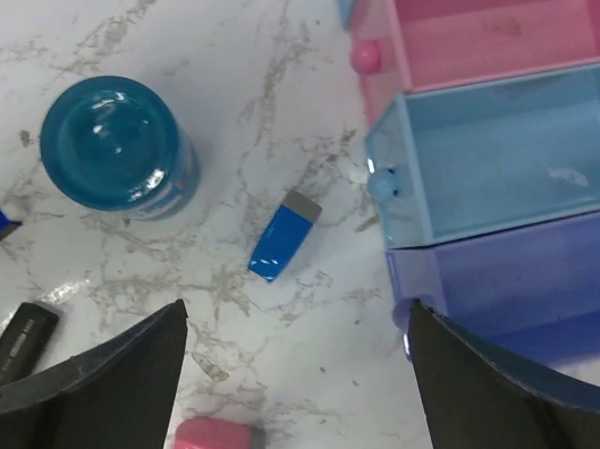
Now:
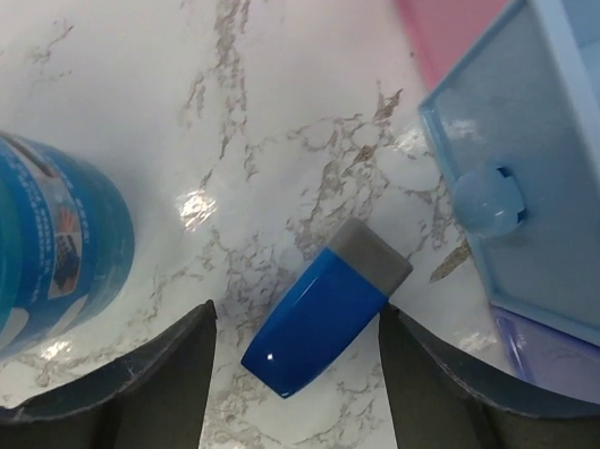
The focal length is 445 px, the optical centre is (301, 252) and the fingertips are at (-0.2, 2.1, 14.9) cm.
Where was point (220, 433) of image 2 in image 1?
[226, 296]
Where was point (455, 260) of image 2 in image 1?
[370, 222]
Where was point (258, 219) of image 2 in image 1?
[269, 181]
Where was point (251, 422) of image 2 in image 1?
[244, 292]
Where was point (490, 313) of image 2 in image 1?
[385, 253]
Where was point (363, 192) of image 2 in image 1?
[327, 178]
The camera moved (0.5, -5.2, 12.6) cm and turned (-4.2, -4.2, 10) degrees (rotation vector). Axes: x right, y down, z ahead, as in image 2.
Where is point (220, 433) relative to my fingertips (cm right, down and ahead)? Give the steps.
Same point in image 1: (226, 296)
Lens distortion: small
Corrected for the turn = (226, 296) rotated by (4.2, 4.2, -10) degrees = (265, 272)
Shift in y = 272 - 433 = -161 px
Pixels from centre = 272 - 252 = 20 px
Depth = (focal length × move down - pixels from centre × move ahead) / shift = (445 × (-5.2) - 20 × 12.6) / (-161) = (-2314 - 252) / (-161) = -2566 / (-161) = 15.9 cm
Right of the camera = (x - centre x) × depth / focal length = (220 - 301) × 15.9 / 445 = -2.9 cm
Down from the camera = (y - centre y) × depth / focal length = (433 - 252) × 15.9 / 445 = 6.5 cm
Offset = (right, down, depth) - fingertips = (-2.9, 6.5, 15.9) - (-0.2, 2.1, 14.9) = (-2.7, 4.4, 1.0) cm
If I closed now, would that point be between the fingertips? no
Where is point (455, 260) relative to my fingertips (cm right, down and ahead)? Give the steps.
Same point in image 1: (370, 222)
Lens distortion: small
Corrected for the turn = (370, 222) rotated by (4.2, 4.2, -10) degrees = (395, 174)
Shift in y = 174 - 260 = -86 px
Pixels from centre = 174 - 252 = -78 px
Depth = (focal length × move down - pixels from centre × move ahead) / shift = (445 × (-5.2) - (-78) × 12.6) / (-86) = (-2314 - (-982.8)) / (-86) = -1331.2 / (-86) = 15.5 cm
Right of the camera = (x - centre x) × depth / focal length = (455 - 301) × 15.5 / 445 = 5.4 cm
Down from the camera = (y - centre y) × depth / focal length = (260 - 252) × 15.5 / 445 = 0.3 cm
Offset = (right, down, depth) - fingertips = (5.4, 0.3, 15.5) - (-0.2, 2.1, 14.9) = (5.6, -1.8, 0.6) cm
If I closed now, would that point be between the fingertips? no
